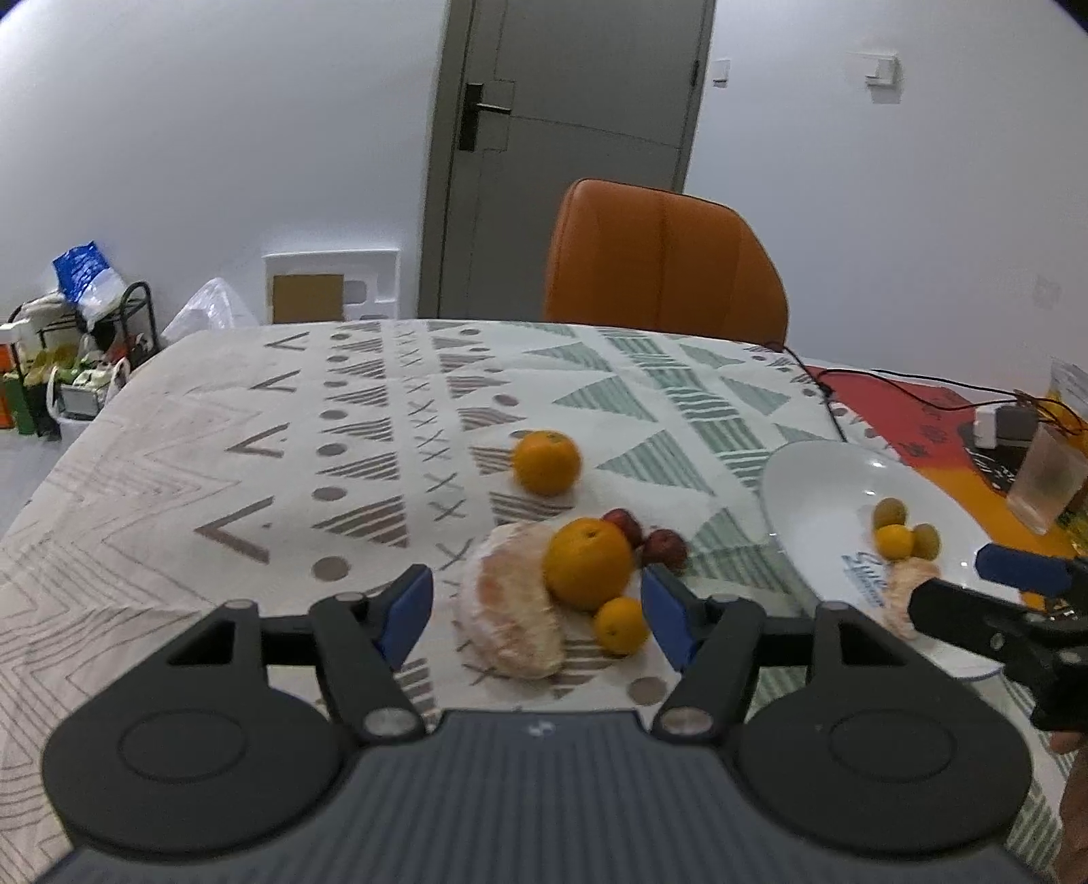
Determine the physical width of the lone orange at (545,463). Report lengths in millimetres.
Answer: 41
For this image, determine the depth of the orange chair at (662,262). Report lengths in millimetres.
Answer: 795
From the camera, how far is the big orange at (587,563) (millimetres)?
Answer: 214
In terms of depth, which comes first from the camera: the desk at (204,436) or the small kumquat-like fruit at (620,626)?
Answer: small kumquat-like fruit
